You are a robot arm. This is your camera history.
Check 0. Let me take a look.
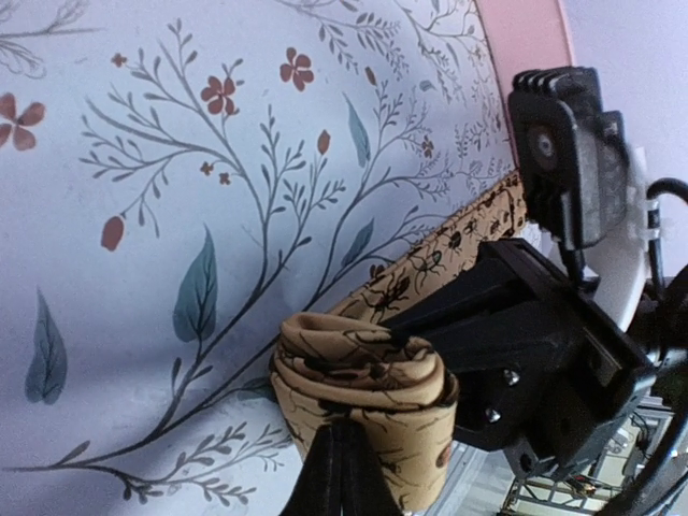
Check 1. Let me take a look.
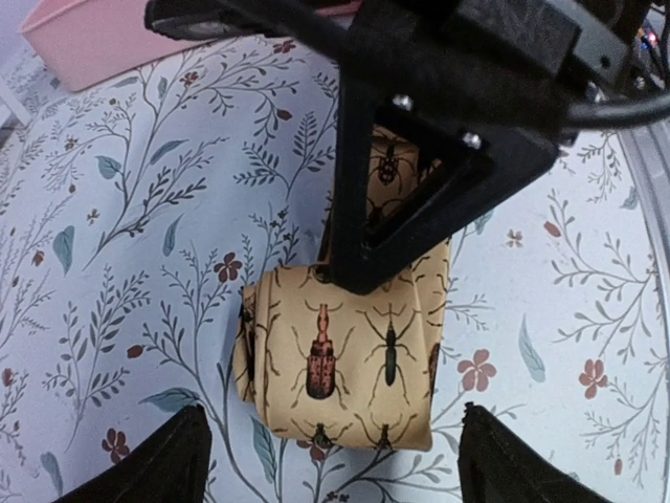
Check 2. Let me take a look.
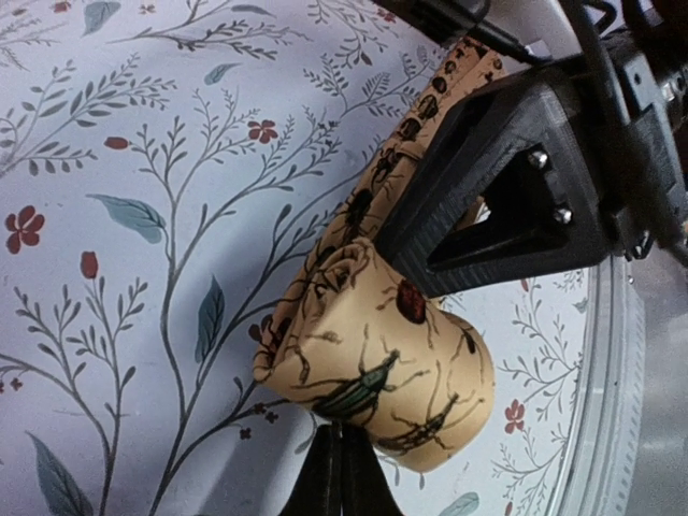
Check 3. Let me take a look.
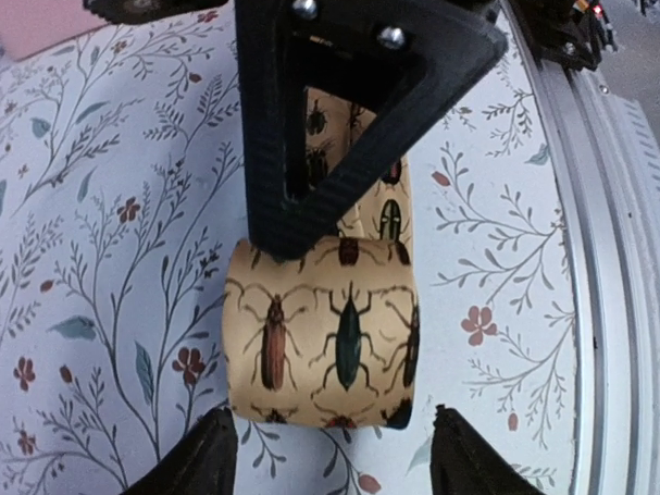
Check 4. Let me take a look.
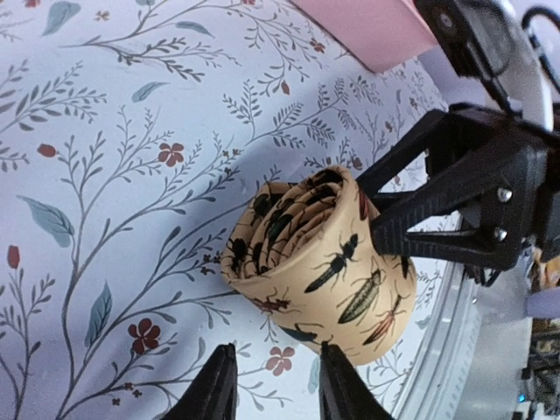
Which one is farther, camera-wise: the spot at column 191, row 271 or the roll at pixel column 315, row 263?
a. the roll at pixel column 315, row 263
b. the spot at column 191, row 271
b. the spot at column 191, row 271
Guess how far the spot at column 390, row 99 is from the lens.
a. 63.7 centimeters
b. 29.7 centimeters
b. 29.7 centimeters
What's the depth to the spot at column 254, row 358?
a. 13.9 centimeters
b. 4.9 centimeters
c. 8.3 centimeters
a. 13.9 centimeters
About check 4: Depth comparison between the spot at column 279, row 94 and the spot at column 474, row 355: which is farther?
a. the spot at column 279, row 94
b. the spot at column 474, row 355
b. the spot at column 474, row 355
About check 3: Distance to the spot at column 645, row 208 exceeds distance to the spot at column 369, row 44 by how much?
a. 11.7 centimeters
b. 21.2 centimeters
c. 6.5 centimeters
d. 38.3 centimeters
a. 11.7 centimeters
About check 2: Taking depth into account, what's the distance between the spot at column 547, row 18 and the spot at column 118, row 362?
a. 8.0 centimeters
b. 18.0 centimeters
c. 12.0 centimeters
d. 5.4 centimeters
b. 18.0 centimeters
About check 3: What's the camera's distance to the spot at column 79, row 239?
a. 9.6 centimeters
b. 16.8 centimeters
b. 16.8 centimeters
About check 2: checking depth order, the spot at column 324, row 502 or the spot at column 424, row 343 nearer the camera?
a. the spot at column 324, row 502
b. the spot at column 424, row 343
a. the spot at column 324, row 502
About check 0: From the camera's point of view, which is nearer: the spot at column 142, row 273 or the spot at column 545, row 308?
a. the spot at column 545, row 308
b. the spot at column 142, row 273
b. the spot at column 142, row 273
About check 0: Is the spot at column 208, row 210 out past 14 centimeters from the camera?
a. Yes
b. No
b. No
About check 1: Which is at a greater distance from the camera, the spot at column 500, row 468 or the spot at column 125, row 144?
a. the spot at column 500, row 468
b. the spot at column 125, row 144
b. the spot at column 125, row 144
